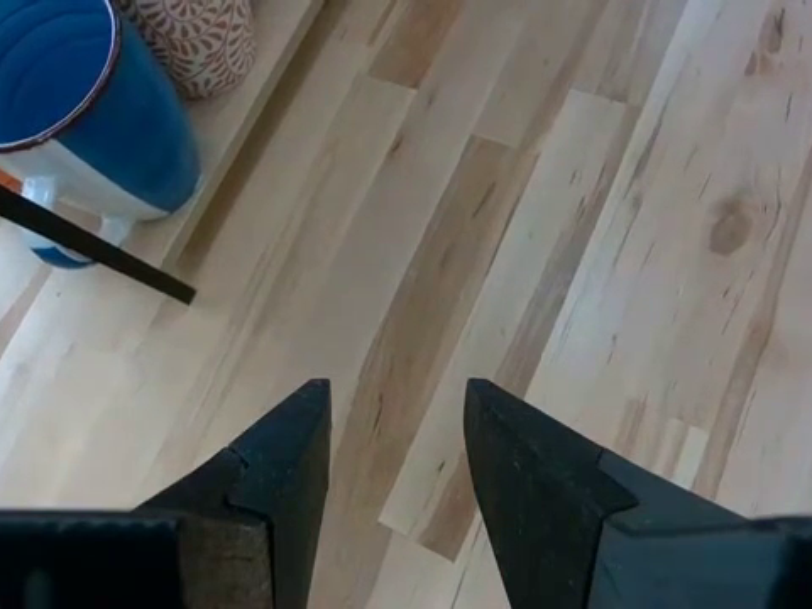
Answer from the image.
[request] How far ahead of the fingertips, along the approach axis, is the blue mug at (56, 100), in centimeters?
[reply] It's 18.4 cm.
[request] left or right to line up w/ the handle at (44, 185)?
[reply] From what I can see, left.
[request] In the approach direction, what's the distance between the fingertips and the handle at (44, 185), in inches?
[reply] Roughly 5.5 in ahead of the tips.
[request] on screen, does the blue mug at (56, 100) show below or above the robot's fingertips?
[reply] In the photo, the blue mug at (56, 100) is above the robot's fingertips.
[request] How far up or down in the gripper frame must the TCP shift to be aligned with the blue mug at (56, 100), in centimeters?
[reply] Shift 6.1 cm up.
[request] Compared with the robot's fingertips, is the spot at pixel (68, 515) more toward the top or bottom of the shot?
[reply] The spot at pixel (68, 515) is nearer the bottom of the shot than the robot's fingertips.
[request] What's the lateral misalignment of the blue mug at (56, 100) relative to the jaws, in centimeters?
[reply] Roughly 15.6 cm left.
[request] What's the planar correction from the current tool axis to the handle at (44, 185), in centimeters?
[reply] It's 14.4 cm left and 2.6 cm up.
